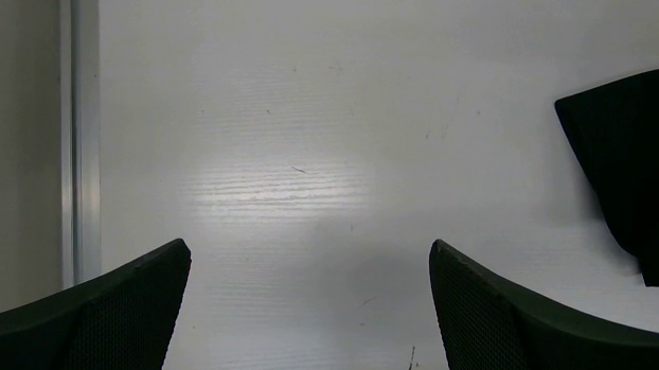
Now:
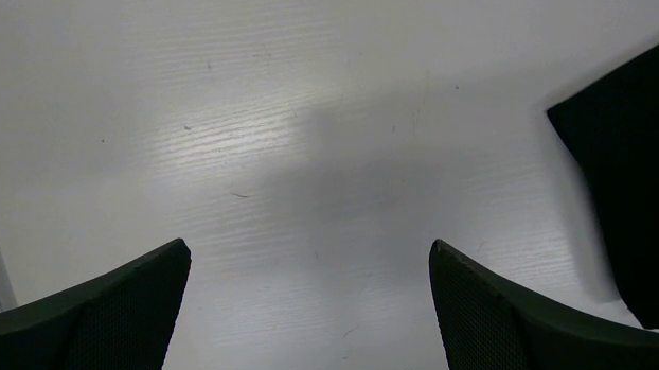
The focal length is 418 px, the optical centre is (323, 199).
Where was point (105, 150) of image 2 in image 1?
[202, 118]
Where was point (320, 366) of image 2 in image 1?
[339, 328]
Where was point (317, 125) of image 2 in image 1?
[367, 125]
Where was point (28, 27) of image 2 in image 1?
[169, 23]
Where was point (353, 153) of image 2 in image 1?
[392, 150]
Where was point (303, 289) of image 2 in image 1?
[335, 256]
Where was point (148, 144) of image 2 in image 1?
[236, 119]
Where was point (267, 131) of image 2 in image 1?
[328, 124]
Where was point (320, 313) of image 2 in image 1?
[346, 279]
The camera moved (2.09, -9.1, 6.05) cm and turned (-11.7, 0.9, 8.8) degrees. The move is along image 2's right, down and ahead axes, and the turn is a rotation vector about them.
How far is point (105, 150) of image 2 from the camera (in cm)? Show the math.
In image 1: (202, 118)
Lens distortion: small
Without the rotation = (202, 118) rotated by (11.7, -0.9, -8.8) degrees = (169, 46)
Shift in y = 46 - 150 = -104 px
Pixels from centre = 46 - 199 = -153 px
Depth = (focal length * move down - pixels from centre * move ahead) / shift = (418 * (-9.1) - (-153) * 6.05) / (-104) = (-3803.8 - (-925.65)) / (-104) = -2878.15 / (-104) = 27.7 cm
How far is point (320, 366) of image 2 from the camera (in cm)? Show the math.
In image 1: (339, 328)
Lens distortion: small
Without the rotation = (339, 328) rotated by (11.7, -0.9, -8.8) degrees = (344, 236)
Shift in y = 236 - 366 = -130 px
Pixels from centre = 236 - 199 = 37 px
Depth = (focal length * move down - pixels from centre * move ahead) / shift = (418 * (-9.1) - 37 * 6.05) / (-130) = (-3803.8 - 223.85) / (-130) = -4027.65 / (-130) = 31.0 cm
